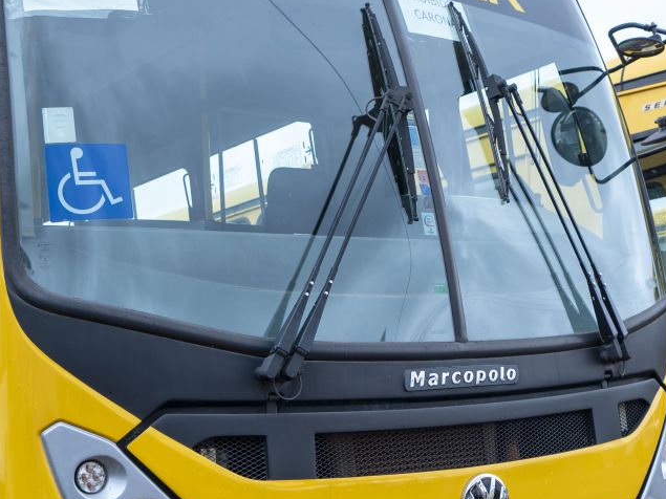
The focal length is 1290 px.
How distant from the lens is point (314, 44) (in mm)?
3799

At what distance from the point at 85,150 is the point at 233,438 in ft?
2.73

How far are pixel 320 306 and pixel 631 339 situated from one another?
1.25 metres

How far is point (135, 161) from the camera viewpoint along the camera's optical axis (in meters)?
3.38

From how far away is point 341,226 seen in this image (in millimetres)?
3511

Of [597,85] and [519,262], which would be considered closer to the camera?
[519,262]

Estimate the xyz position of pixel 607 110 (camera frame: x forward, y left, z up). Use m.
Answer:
(4.66, -1.00, 0.50)

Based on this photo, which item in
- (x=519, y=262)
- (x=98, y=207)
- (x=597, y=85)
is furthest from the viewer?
(x=597, y=85)

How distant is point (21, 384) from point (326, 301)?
80 centimetres

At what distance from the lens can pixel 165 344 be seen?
3.13m

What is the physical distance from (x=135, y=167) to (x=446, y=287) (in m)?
0.94

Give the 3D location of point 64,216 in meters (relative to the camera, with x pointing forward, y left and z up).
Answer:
(3.25, 0.67, 0.08)

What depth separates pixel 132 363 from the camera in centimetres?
310

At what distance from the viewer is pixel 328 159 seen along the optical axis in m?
3.65

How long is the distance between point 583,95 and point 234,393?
199 cm

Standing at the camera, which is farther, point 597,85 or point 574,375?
point 597,85

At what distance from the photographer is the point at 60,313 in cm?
312

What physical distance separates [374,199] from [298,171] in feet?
0.75

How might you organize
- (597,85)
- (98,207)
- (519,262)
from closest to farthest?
(98,207), (519,262), (597,85)

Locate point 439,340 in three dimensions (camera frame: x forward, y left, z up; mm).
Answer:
(3570, -298, -253)

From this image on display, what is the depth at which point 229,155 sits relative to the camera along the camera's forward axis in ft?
11.6

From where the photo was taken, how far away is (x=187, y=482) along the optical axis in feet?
10.1
